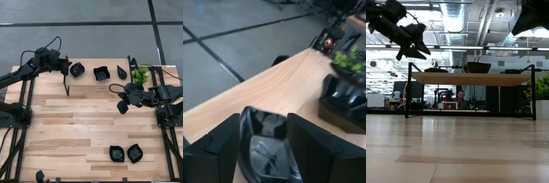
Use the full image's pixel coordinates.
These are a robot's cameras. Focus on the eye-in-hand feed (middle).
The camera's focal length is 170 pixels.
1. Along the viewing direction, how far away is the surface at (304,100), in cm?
About 28.6 centimetres.
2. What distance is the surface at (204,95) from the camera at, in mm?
1387 millimetres from the camera.
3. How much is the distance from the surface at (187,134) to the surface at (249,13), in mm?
That's roughly 3283 millimetres.
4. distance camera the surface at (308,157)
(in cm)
8.0 centimetres.
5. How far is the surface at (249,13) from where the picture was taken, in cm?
305.5 centimetres from the camera.
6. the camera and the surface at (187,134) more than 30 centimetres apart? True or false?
false
